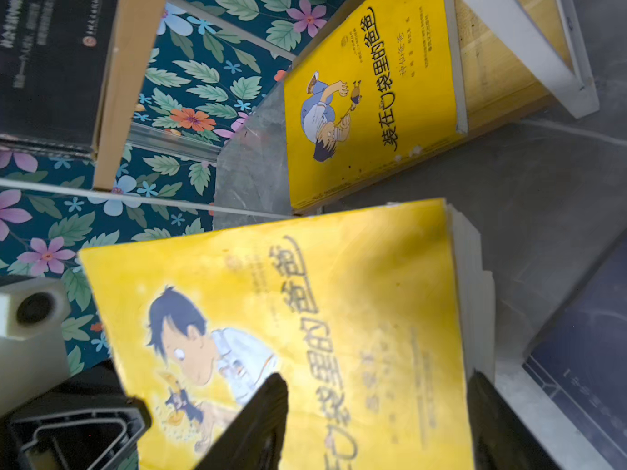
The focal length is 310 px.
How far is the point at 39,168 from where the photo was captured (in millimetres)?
696

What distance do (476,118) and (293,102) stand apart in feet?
0.72

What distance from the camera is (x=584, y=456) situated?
14.5 centimetres

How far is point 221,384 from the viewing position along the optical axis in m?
0.18

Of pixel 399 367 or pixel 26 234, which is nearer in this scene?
pixel 399 367

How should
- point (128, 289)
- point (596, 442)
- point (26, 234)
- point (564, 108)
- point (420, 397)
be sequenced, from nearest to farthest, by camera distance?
point (420, 397) → point (596, 442) → point (564, 108) → point (128, 289) → point (26, 234)

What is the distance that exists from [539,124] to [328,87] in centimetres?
19.1

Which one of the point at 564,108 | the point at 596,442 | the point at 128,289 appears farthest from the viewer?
the point at 128,289

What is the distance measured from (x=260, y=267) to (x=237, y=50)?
0.49 metres

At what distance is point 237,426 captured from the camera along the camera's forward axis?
0.08 m

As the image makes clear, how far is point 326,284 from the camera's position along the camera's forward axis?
0.13 m

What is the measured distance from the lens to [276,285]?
148 mm

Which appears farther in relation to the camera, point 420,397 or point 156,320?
point 156,320

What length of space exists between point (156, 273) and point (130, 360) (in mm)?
67

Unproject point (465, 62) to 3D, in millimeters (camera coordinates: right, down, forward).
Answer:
(99, -106, 179)

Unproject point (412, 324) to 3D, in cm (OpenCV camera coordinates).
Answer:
(3.7, 3.0, 10.8)

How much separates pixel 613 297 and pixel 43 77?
1.085 ft

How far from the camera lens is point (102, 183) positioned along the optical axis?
0.862 feet

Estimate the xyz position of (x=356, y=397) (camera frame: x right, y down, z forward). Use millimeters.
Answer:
(19, 62, 130)

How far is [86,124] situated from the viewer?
21.4cm

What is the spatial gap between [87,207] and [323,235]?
2.466 feet

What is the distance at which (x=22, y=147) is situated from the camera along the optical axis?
22.1cm

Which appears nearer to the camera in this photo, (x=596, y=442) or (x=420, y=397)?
(x=420, y=397)
